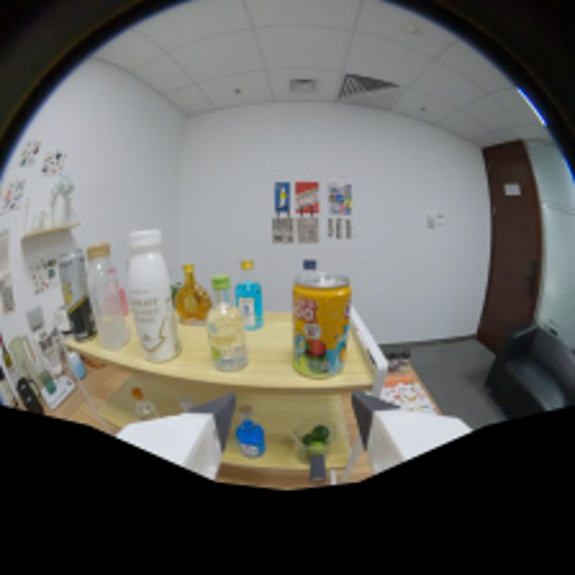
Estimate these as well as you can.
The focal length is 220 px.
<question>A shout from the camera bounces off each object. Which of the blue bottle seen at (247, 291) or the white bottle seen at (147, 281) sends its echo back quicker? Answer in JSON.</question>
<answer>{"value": "the white bottle"}</answer>
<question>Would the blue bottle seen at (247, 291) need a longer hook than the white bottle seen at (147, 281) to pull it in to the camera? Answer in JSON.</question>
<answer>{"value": "yes"}</answer>
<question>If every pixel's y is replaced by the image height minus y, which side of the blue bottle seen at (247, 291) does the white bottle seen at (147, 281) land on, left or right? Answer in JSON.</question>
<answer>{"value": "left"}</answer>
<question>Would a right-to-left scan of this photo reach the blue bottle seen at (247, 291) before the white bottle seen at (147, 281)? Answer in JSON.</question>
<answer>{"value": "yes"}</answer>
